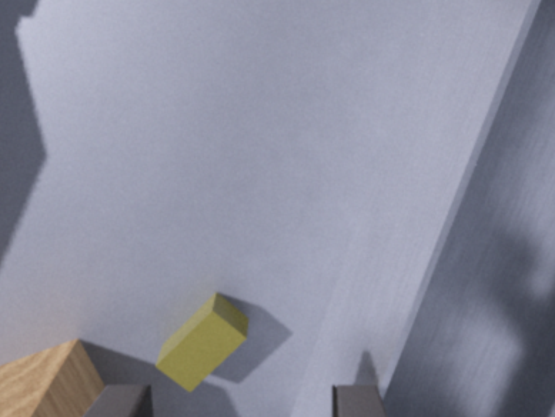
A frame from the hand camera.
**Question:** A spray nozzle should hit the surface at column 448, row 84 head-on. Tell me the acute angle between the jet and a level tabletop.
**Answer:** 0°

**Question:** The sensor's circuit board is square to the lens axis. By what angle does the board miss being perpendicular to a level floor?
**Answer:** 71°

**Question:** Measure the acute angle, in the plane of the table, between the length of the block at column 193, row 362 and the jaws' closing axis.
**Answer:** 45°

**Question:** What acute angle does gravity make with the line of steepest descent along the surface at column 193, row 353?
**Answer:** 90°

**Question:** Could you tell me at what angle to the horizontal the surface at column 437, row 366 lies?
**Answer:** 0°

